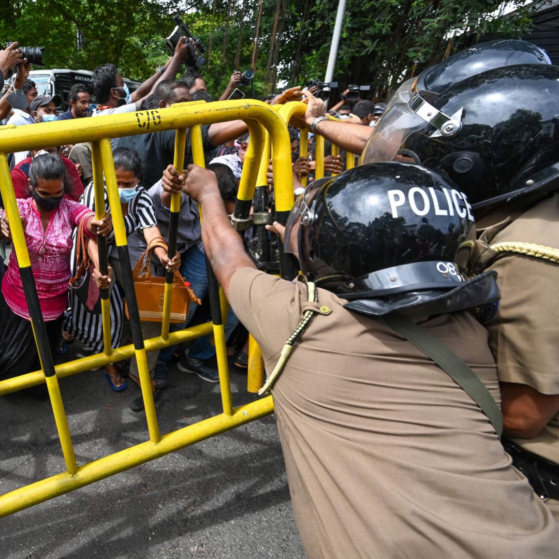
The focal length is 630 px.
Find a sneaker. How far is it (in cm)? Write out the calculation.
Pixel: (198, 369)
Opposite edges: (177, 362), (218, 377)
Size in pixels = sqrt((218 - 177)^2 + (377 - 362)^2) = 44 px
Physical size ≈ 22.5 cm
Depth = focal length * physical size / size in pixels = 630 * 22.5 / 44 = 322.2 cm
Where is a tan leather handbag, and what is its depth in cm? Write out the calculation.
Pixel: (157, 289)
Opposite edges: (141, 256), (176, 322)
Size in pixels = sqrt((176 - 141)^2 + (322 - 256)^2) = 75 px
Physical size ≈ 28.8 cm
Depth = focal length * physical size / size in pixels = 630 * 28.8 / 75 = 241.9 cm
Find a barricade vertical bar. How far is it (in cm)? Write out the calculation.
Pixel: (128, 288)
Opposite edges: (103, 138), (155, 442)
Size in pixels = sqrt((155 - 103)^2 + (442 - 138)^2) = 308 px
Physical size ≈ 96.3 cm
Depth = focal length * physical size / size in pixels = 630 * 96.3 / 308 = 197.0 cm
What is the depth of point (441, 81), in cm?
206.5
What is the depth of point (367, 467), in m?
1.512
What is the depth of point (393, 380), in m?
1.538
